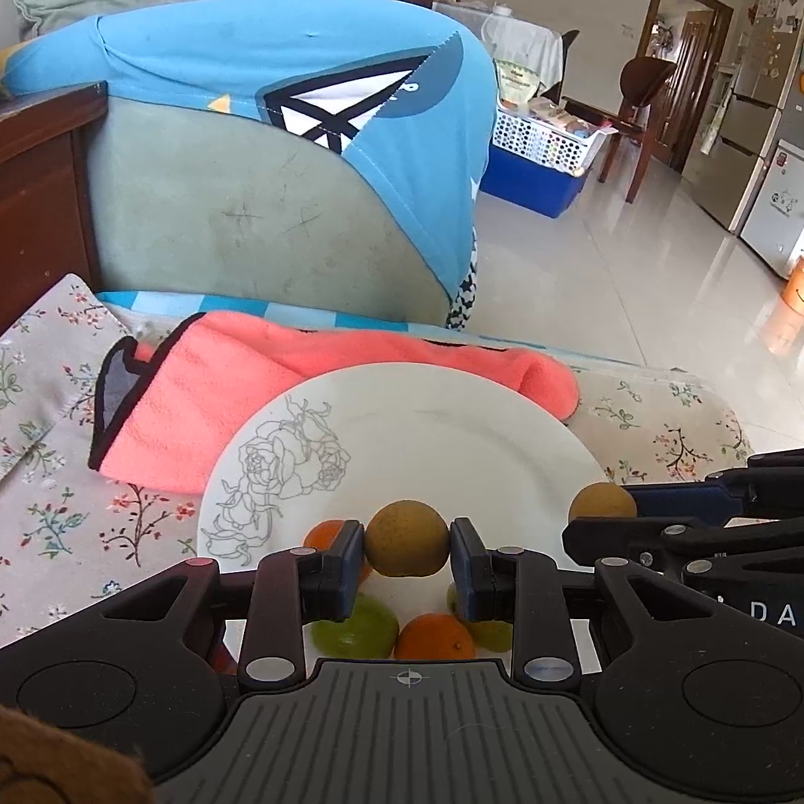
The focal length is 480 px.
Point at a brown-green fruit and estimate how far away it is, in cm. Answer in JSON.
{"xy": [408, 534], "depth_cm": 14.3}
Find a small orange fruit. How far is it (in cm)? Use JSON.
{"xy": [429, 635], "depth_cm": 16.1}
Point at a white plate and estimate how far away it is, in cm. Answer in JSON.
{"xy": [355, 439], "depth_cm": 24.5}
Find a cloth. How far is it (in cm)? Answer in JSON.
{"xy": [167, 414], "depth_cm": 22.2}
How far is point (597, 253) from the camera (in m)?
1.435
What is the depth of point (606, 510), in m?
0.167
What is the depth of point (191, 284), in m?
0.359
